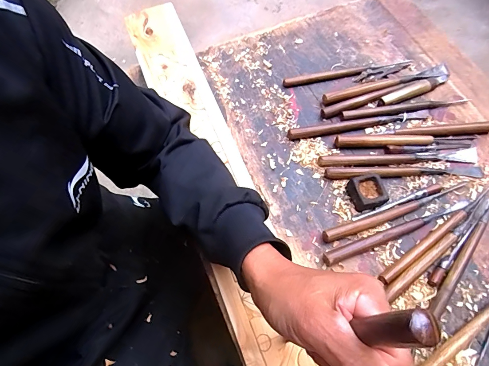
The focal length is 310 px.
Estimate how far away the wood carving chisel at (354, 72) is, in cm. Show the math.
Opposite edges: (282, 83), (405, 67)
Physical size ≈ 23.6 cm
Apparent size = √((405 − 282)² + (83 − 67)²) = 124 px
Depth = focal length × physical size / apparent size = 310 × 23.6 / 124 = 59.0 cm
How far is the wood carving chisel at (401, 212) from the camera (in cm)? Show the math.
Opposite edges: (323, 241), (464, 182)
Physical size ≈ 22.8 cm
Apparent size = √((464 − 323)² + (241 − 182)²) = 153 px
Depth = focal length × physical size / apparent size = 310 × 22.8 / 153 = 46.2 cm
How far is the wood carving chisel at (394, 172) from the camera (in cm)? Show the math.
Opposite edges: (324, 173), (482, 171)
Physical size ≈ 25.0 cm
Apparent size = √((482 − 324)² + (173 − 171)²) = 158 px
Depth = focal length × physical size / apparent size = 310 × 25.0 / 158 = 49.1 cm
